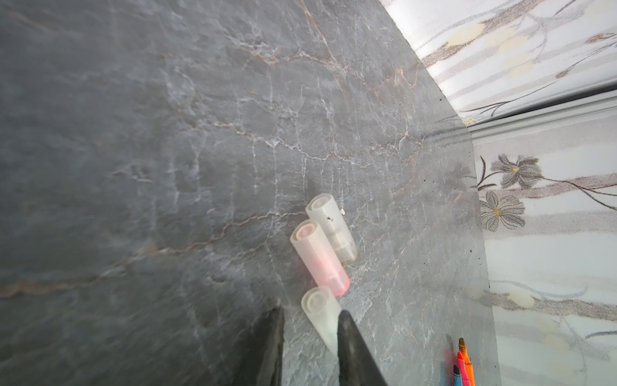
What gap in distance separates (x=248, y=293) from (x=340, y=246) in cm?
4.8

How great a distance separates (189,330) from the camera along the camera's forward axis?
2.92 inches

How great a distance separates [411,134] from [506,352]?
67.4cm

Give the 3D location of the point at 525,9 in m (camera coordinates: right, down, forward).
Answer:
(0.285, -0.226, 0.303)

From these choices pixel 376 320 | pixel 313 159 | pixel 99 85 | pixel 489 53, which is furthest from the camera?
pixel 489 53

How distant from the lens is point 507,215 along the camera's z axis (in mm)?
607

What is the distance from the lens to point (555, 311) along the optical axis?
1.788 feet

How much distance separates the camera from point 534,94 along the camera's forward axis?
0.53m

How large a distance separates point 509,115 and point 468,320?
522mm

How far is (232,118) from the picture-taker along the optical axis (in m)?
0.09

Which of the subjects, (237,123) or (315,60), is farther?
(315,60)

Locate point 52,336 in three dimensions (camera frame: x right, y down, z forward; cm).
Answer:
(-5.8, 3.1, 5.3)

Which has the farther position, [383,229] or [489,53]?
[489,53]

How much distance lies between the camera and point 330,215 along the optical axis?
11.3 centimetres

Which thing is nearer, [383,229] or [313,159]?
[313,159]

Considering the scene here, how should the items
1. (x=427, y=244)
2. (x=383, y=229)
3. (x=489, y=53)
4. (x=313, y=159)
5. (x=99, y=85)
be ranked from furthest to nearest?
(x=489, y=53) → (x=427, y=244) → (x=383, y=229) → (x=313, y=159) → (x=99, y=85)

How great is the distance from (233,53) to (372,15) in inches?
6.79

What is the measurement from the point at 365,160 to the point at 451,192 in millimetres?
258

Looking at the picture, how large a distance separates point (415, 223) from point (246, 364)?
0.682 feet

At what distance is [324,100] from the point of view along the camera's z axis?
14.1 cm

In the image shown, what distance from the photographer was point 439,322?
25.5cm

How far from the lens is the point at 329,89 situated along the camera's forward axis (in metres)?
0.14

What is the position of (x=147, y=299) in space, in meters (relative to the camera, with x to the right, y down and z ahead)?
(-0.046, 0.029, 0.067)
